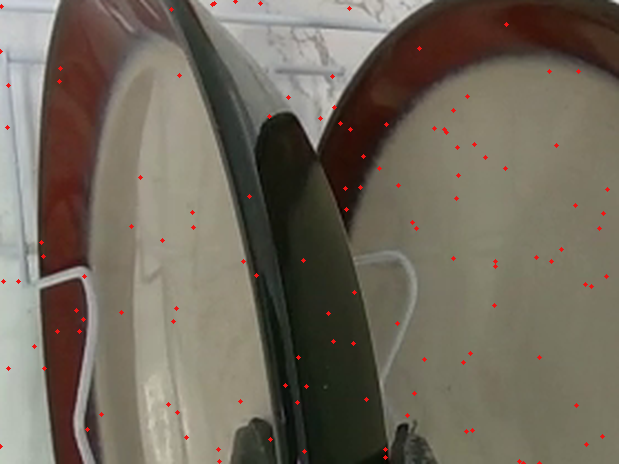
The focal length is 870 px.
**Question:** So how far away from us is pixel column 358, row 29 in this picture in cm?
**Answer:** 36.3 cm

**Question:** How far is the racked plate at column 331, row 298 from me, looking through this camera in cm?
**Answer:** 12.9 cm

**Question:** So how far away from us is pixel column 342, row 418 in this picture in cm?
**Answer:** 12.1 cm

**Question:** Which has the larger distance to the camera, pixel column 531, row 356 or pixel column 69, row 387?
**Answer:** pixel column 69, row 387

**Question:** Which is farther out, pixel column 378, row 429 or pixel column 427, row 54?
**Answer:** pixel column 427, row 54

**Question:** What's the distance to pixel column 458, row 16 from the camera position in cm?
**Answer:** 22.8 cm

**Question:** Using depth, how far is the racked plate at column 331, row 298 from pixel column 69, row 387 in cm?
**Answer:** 16.6 cm

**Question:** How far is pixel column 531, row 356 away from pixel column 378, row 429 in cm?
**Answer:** 9.9 cm

